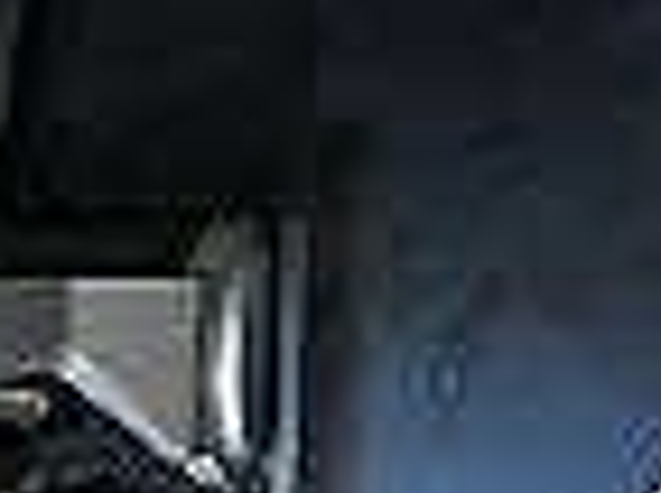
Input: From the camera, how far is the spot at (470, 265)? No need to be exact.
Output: 40 centimeters
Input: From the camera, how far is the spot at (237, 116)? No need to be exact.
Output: 47 centimeters
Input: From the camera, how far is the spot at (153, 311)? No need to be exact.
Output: 30 centimeters
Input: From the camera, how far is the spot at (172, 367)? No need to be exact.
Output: 31 centimeters
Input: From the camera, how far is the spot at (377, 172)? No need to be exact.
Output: 42 centimeters
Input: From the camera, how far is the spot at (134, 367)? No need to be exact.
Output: 29 centimeters
